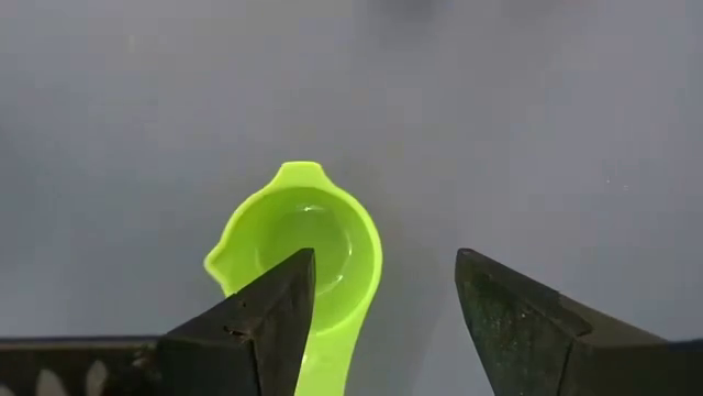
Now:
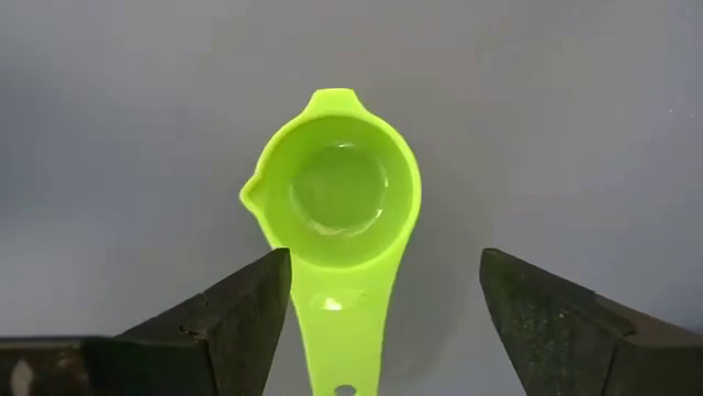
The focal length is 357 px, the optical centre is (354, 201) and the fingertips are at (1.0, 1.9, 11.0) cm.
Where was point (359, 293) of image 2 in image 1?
[322, 359]
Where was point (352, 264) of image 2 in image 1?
[316, 330]
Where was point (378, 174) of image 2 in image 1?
[341, 236]
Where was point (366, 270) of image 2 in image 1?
[327, 336]
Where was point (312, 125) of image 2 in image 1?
[278, 195]
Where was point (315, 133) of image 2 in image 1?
[281, 200]
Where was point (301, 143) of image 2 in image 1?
[267, 209]
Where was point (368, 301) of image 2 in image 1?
[330, 366]
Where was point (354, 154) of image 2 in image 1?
[319, 217]
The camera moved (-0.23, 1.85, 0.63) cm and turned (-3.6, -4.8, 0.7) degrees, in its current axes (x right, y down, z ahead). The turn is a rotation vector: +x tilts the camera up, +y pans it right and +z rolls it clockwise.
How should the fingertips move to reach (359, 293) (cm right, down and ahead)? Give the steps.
Match in image 1: (322, 359)
Lens distortion: small
Corrected for the turn = (322, 359) rotated by (3.6, 4.8, -0.7) degrees = (354, 333)
Shift in y = 333 − 293 = 40 px
Pixels from centre = 333 − 201 = 132 px
Depth = (focal length × move down − pixels from centre × move ahead) / shift = (357 × 1.85 − 132 × 0.63) / 40 = (660.45 − 83.16) / 40 = 577.29 / 40 = 14.4 cm
Right of the camera = (x − centre x) × depth / focal length = (359 − 354) × 14.4 / 357 = 0.2 cm
Down from the camera = (y − centre y) × depth / focal length = (293 − 201) × 14.4 / 357 = 3.7 cm
Offset = (right, down, depth) − fingertips = (0.2, 3.7, 14.4) − (1.0, 1.9, 11.0) = (-0.8, 1.8, 3.4) cm
Between the fingers? no
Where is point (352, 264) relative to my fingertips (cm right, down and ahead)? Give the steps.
Match in image 1: (316, 330)
Lens distortion: small
Corrected for the turn = (316, 330) rotated by (3.6, 4.8, -0.7) degrees = (348, 305)
Shift in y = 305 − 264 = 41 px
Pixels from centre = 305 − 201 = 104 px
Depth = (focal length × move down − pixels from centre × move ahead) / shift = (357 × 1.85 − 104 × 0.63) / 41 = (660.45 − 65.52) / 41 = 594.93 / 41 = 14.5 cm
Right of the camera = (x − centre x) × depth / focal length = (352 − 354) × 14.5 / 357 = -0.1 cm
Down from the camera = (y − centre y) × depth / focal length = (264 − 201) × 14.5 / 357 = 2.6 cm
Offset = (right, down, depth) − fingertips = (-0.1, 2.6, 14.5) − (1.0, 1.9, 11.0) = (-1.1, 0.7, 3.5) cm
Between the fingers? no
